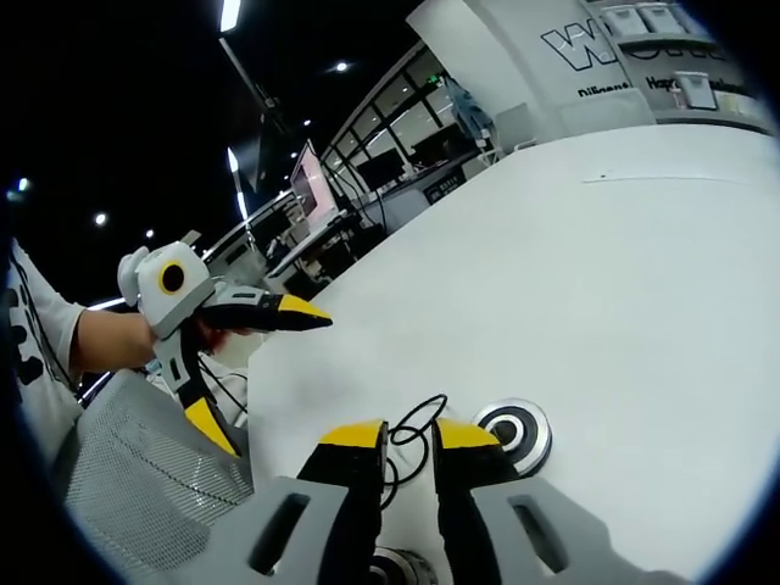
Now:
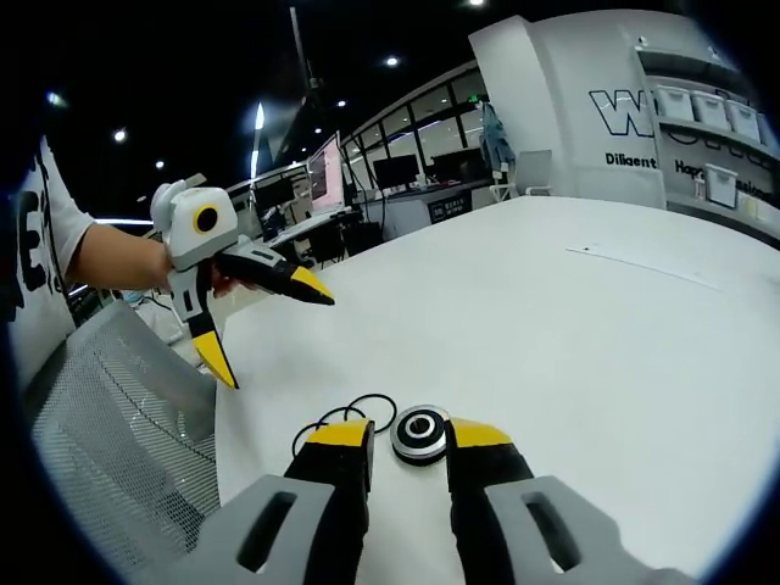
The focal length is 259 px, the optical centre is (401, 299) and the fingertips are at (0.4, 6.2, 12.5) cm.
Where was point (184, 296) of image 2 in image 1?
[171, 365]
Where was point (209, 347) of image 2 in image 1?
[200, 417]
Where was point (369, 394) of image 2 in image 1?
[421, 403]
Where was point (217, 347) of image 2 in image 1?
[209, 415]
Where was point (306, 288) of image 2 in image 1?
[298, 315]
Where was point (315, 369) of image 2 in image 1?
[333, 392]
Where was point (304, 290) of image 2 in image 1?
[297, 318]
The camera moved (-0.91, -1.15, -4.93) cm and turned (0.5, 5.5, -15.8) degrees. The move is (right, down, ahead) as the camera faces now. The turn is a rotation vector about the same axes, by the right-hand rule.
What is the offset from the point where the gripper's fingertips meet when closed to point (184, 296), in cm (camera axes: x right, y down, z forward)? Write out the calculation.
Same point in image 1: (171, 365)
Lens distortion: too large to triangulate
Depth ≈ 16.3 cm
Right of the camera ≈ -18.5 cm
Down from the camera ≈ -0.2 cm
From the fingertips = (right, down, depth) − fingertips = (-18.5, -0.2, 16.3) − (0.4, 6.2, 12.5) = (-18.9, -6.4, 3.8) cm
Between the fingers? no
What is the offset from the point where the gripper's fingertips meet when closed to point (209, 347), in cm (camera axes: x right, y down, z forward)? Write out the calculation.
Same point in image 1: (200, 417)
Lens distortion: too large to triangulate
Depth ≈ 14.8 cm
Right of the camera ≈ -14.1 cm
Down from the camera ≈ 3.5 cm
From the fingertips = (right, down, depth) − fingertips = (-14.1, 3.5, 14.8) − (0.4, 6.2, 12.5) = (-14.5, -2.7, 2.3) cm
Between the fingers? no
